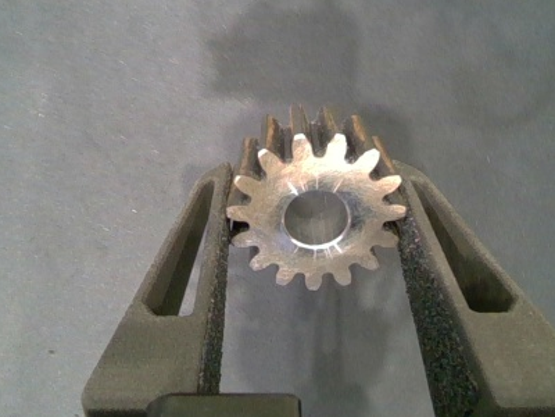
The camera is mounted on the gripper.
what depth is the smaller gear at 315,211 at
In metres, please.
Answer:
0.108
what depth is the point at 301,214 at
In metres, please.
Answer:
0.108
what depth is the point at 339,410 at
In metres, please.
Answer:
0.249
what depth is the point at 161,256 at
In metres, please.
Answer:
0.091
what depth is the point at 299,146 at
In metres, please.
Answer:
0.097
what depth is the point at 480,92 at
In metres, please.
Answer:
0.191
